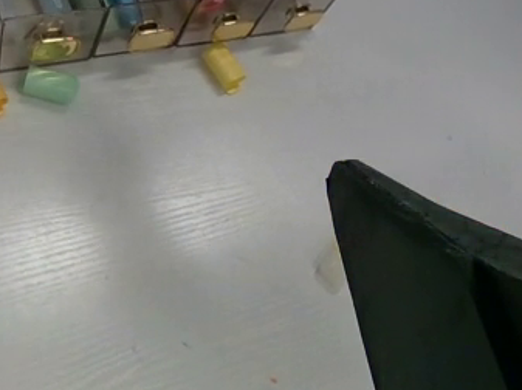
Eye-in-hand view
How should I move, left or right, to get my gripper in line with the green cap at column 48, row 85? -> left
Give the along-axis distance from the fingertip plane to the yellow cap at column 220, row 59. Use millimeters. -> 278 mm
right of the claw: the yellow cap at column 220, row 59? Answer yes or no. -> yes
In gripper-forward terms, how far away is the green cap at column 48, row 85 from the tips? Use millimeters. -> 214 mm
